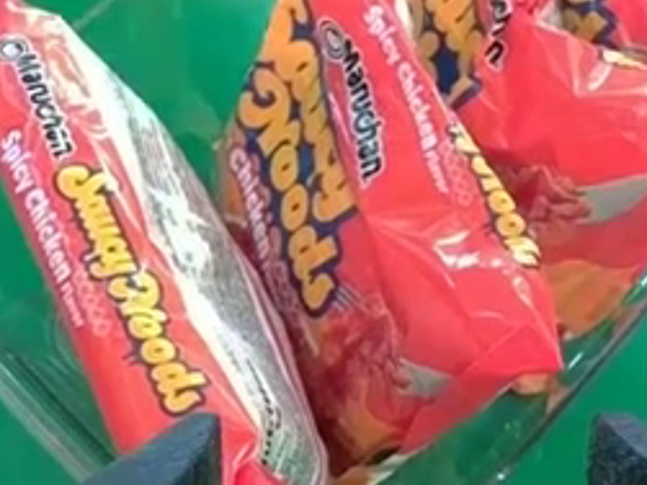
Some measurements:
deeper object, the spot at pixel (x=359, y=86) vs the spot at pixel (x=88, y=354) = The spot at pixel (x=359, y=86).
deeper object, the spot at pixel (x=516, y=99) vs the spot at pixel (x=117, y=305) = The spot at pixel (x=516, y=99).
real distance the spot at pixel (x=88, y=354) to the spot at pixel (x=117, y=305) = 1.1 cm.
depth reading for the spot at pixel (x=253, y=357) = 17.9 cm.
